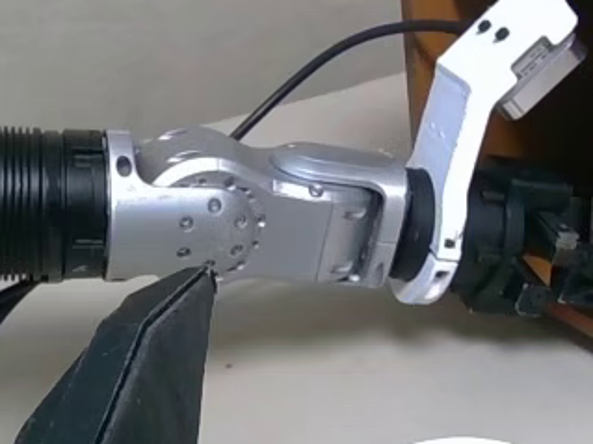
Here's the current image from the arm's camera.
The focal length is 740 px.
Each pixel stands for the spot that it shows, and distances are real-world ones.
distance from the spot at pixel 439,398 to the spot at pixel 151,142 is roughly 0.15 meters
The spot at pixel 84,264 lies at roughly 0.25 meters from the camera.
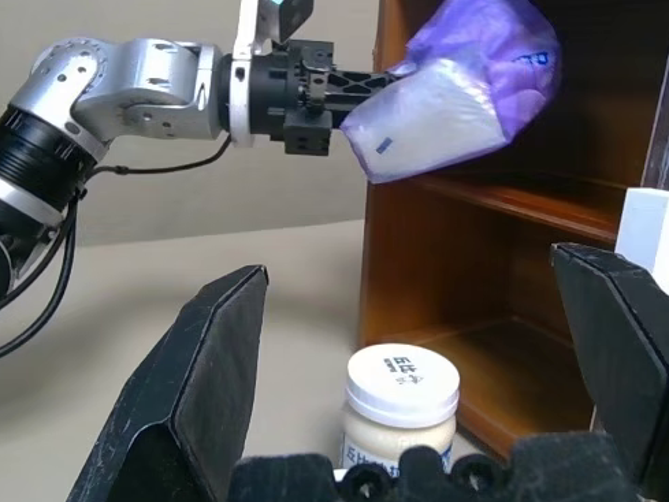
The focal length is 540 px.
distance from the spot at pixel 665,416 to the spot at pixel 122,67 is roughly 0.31 meters
The spot at pixel 416,335 lies at roughly 0.45 meters from the camera.
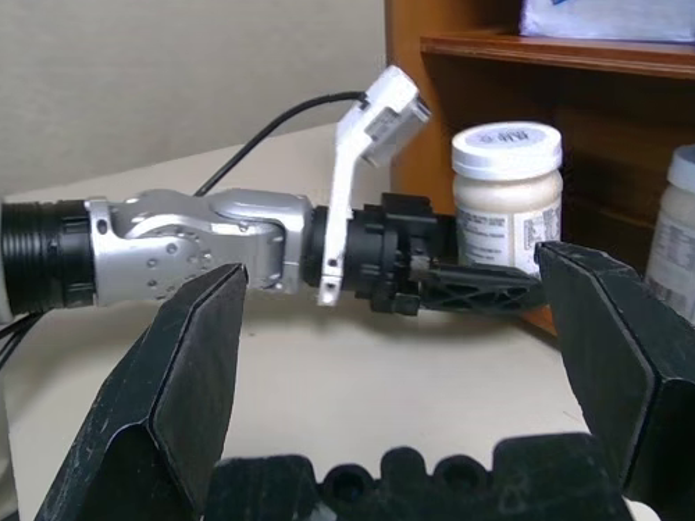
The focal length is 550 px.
distance from the spot at pixel 86,375 to the spot at pixel 252,488 is roughly 0.26 meters
The spot at pixel 605,403 lies at roughly 0.08 meters from the camera.
